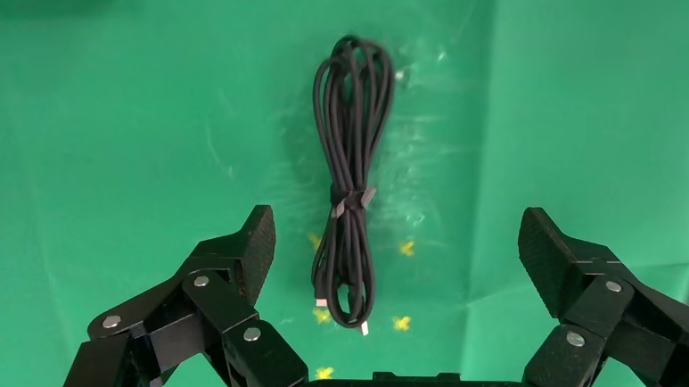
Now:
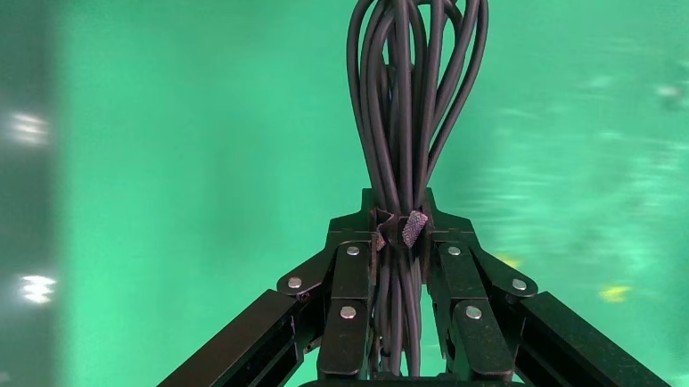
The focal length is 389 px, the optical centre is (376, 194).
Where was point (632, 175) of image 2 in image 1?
[391, 148]
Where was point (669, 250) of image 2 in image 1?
[436, 204]
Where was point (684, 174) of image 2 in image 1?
[430, 141]
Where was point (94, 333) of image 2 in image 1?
out of view
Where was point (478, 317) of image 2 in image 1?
on the gripper
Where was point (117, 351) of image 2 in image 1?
out of view
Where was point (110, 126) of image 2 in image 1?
out of view
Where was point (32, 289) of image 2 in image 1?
out of view
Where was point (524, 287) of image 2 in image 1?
on the gripper
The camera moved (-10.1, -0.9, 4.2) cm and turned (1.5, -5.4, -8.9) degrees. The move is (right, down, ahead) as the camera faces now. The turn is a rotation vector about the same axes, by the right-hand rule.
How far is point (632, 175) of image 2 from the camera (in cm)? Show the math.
Match in image 1: (391, 148)
Lens distortion: small
Without the rotation = (391, 148) rotated by (-1.5, 5.4, 8.9) degrees = (434, 164)
Parallax in x = 434 - 632 = -198 px
Pixels from centre = 434 - 376 = 58 px
Depth = (focal length * move right - pixels from centre * move ahead) / parallax = (389 * (-10.1) - 58 * 4.2) / (-198) = (-3928.9 - 243.6) / (-198) = -4172.5 / (-198) = 21.1 cm
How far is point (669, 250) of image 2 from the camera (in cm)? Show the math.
Match in image 1: (436, 204)
Lens distortion: small
Without the rotation = (436, 204) rotated by (-1.5, 5.4, 8.9) degrees = (471, 227)
Parallax in x = 471 - 669 = -198 px
Pixels from centre = 471 - 376 = 95 px
Depth = (focal length * move right - pixels from centre * move ahead) / parallax = (389 * (-10.1) - 95 * 4.2) / (-198) = (-3928.9 - 399) / (-198) = -4327.9 / (-198) = 21.9 cm
